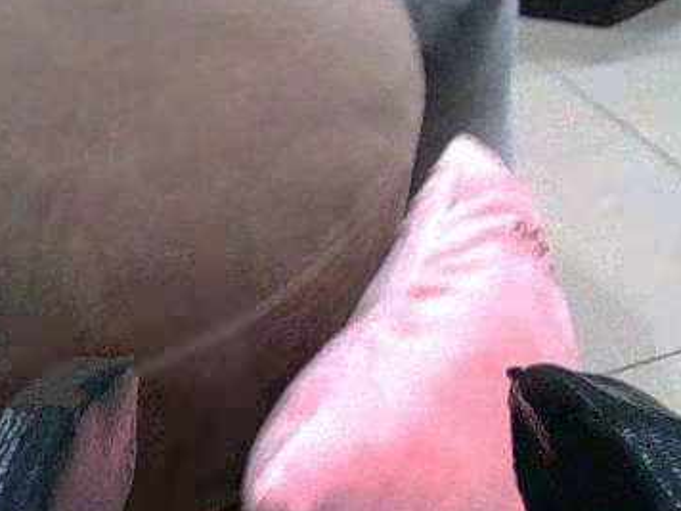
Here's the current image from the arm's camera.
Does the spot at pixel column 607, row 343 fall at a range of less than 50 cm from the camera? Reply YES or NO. NO
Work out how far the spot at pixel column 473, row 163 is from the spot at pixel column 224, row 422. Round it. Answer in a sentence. The distance of the spot at pixel column 473, row 163 from the spot at pixel column 224, row 422 is about 21 cm.
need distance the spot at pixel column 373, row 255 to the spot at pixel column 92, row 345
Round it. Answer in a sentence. As the crow flies, the spot at pixel column 373, row 255 to the spot at pixel column 92, row 345 is 16 cm.
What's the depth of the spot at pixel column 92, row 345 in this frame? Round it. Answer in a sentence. By my estimate, the spot at pixel column 92, row 345 is 32 cm from the camera.
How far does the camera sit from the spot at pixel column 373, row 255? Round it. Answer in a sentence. The spot at pixel column 373, row 255 is at a depth of 41 cm.
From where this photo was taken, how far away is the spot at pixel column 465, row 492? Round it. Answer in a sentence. The distance from the camera to the spot at pixel column 465, row 492 is 35 cm.
